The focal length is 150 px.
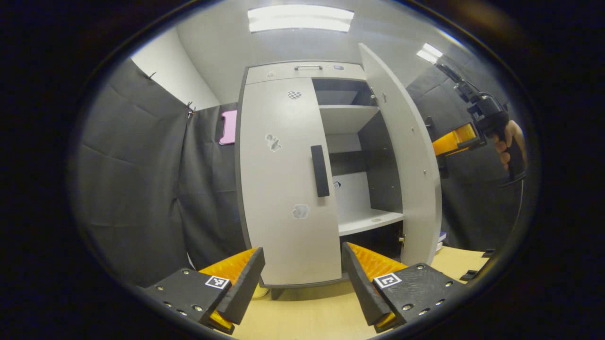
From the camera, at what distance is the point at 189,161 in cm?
88.6

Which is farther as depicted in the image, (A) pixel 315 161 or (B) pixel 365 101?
(B) pixel 365 101

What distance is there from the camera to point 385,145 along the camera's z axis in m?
0.506

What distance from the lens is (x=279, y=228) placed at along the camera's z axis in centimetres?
38.5

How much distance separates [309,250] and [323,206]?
6.03 inches

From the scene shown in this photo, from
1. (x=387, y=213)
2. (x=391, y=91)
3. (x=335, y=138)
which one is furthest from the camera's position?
(x=335, y=138)

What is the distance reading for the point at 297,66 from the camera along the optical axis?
0.481m

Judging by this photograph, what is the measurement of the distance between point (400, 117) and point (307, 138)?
313mm

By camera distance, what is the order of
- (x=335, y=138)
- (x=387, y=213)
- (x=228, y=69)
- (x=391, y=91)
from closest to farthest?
1. (x=391, y=91)
2. (x=387, y=213)
3. (x=335, y=138)
4. (x=228, y=69)

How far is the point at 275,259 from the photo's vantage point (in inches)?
14.66

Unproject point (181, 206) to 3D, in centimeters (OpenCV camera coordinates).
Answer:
(-84.5, 26.5, 80.5)

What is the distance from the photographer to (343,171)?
0.701 meters

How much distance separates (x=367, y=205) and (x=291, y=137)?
0.532 meters

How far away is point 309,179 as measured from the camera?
0.404 m

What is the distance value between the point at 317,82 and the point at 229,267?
2.158 ft

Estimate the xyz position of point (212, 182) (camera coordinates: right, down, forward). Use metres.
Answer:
(-0.597, 0.075, 0.902)

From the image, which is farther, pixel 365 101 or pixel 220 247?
pixel 220 247

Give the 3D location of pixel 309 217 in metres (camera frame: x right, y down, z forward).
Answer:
(0.022, 0.135, 0.390)

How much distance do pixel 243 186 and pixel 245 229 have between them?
0.140 metres

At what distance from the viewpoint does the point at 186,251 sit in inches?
27.38

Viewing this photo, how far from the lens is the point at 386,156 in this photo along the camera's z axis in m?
0.511

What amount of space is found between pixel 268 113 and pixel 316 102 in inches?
6.41

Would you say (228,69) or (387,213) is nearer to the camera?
(387,213)
